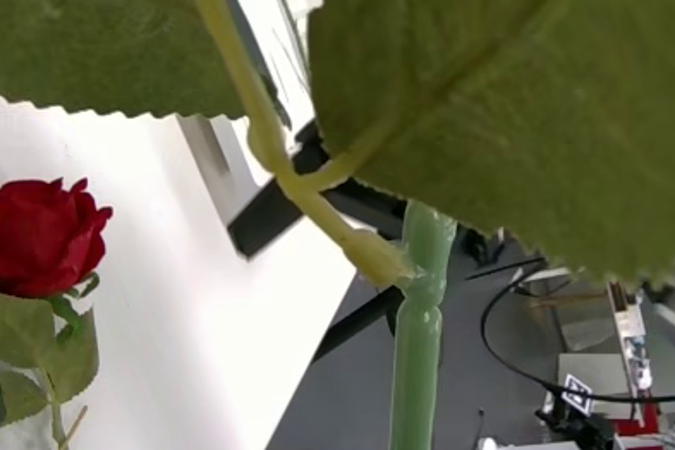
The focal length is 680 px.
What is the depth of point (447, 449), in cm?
313.8
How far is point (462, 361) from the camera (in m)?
3.64
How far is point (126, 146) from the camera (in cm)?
51.6
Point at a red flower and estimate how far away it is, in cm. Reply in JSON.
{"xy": [38, 237], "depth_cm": 35.8}
